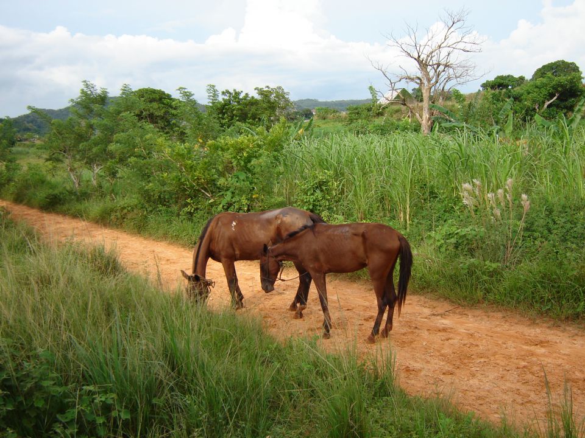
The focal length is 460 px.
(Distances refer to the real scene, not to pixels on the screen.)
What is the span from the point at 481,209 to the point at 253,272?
3829mm

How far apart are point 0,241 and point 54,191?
7.23 meters

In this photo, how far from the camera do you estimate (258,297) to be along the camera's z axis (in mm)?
6598

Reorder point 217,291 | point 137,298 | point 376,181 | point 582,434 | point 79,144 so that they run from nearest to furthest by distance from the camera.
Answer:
point 582,434 → point 137,298 → point 217,291 → point 376,181 → point 79,144

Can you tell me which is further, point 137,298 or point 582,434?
point 137,298

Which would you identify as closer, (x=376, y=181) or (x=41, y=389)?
(x=41, y=389)

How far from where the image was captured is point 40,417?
9.34 feet

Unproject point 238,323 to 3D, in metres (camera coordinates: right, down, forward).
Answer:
(-0.52, 1.00, 4.36)

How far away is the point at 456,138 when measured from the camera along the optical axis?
8320 millimetres

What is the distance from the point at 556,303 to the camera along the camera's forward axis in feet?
18.0

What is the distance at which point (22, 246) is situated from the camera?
275 inches

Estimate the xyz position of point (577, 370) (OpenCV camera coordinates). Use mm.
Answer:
(2652, 1410, 4246)

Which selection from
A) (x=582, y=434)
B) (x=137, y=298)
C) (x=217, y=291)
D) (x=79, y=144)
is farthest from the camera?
(x=79, y=144)

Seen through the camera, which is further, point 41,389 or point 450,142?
point 450,142

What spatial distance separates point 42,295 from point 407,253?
3.52 m

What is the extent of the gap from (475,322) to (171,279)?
438cm

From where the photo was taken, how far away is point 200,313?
14.1ft

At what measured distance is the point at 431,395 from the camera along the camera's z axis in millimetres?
3535

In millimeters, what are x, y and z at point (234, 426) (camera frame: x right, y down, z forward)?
(-388, 1386, 3037)

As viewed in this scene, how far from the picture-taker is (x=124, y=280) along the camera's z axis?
4.99 metres

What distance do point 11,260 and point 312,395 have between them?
4300 millimetres

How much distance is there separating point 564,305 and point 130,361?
4.88m

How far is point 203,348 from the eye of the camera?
3664 mm
